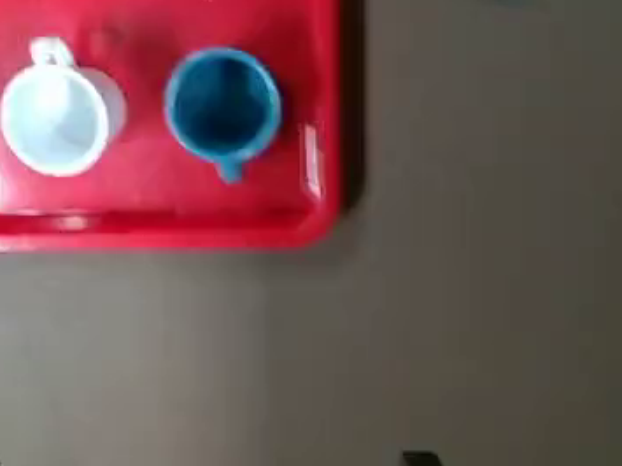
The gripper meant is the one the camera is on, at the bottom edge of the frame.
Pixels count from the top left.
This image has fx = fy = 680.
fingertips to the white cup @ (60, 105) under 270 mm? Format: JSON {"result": false}
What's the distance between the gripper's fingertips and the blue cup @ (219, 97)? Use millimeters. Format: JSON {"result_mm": 381}
